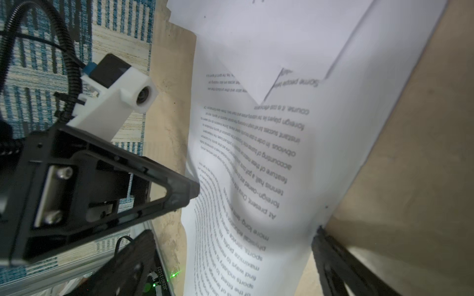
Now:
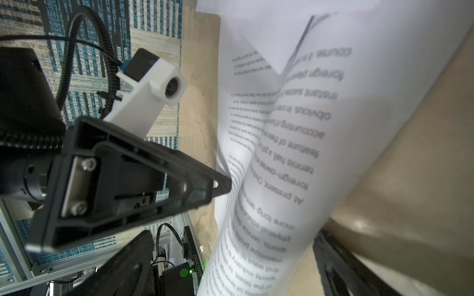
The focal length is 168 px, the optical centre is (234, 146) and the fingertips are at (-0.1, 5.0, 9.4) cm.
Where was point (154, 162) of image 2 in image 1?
[134, 170]
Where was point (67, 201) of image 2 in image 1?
[41, 211]
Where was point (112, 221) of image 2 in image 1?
[87, 228]
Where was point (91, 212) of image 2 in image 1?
[66, 221]
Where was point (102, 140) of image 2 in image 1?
[82, 149]
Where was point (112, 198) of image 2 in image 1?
[86, 206]
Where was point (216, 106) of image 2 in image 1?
[187, 115]
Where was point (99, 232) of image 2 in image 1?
[75, 240]
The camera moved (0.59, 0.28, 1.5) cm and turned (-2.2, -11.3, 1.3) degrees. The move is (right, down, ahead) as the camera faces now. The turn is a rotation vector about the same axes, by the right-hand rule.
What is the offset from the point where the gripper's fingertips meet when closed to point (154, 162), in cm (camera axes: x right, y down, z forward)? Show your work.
Match in image 1: (134, 170)
Lens distortion: small
Corrected for the turn = (134, 170) rotated by (2.2, 11.3, -1.3) degrees = (175, 163)
Parallax in x = 175 - 154 = 21 px
Pixels from centre = 175 - 234 = -59 px
Depth = (focal length * move right - pixels from centre * move ahead) / parallax = (168 * 0.59 - (-59) * 1.5) / 21 = (99.12 - (-88.5)) / 21 = 187.62 / 21 = 8.9 cm
Right of the camera = (x - centre x) * depth / focal length = (154 - 234) * 8.9 / 168 = -4.2 cm
Down from the camera = (y - centre y) * depth / focal length = (162 - 146) * 8.9 / 168 = 0.8 cm
From the fingertips = (right, down, depth) - fingertips = (-4.2, 0.8, 8.9) - (-0.1, 5.0, 9.4) = (-4.1, -4.2, -0.5) cm
Between the fingers? no
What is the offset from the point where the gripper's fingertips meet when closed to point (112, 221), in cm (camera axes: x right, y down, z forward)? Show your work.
Match in image 1: (87, 228)
Lens distortion: small
Corrected for the turn = (87, 228) rotated by (2.2, 11.3, -1.3) degrees = (141, 213)
Parallax in x = 141 - 112 = 29 px
Pixels from centre = 141 - 234 = -93 px
Depth = (focal length * move right - pixels from centre * move ahead) / parallax = (168 * 0.59 - (-93) * 1.5) / 29 = (99.12 - (-139.5)) / 29 = 238.62 / 29 = 8.2 cm
Right of the camera ~ -6.0 cm
Down from the camera ~ 3.5 cm
From the fingertips = (right, down, depth) - fingertips = (-6.0, 3.5, 8.2) - (-0.1, 5.0, 9.4) = (-5.9, -1.5, -1.2) cm
Between the fingers? no
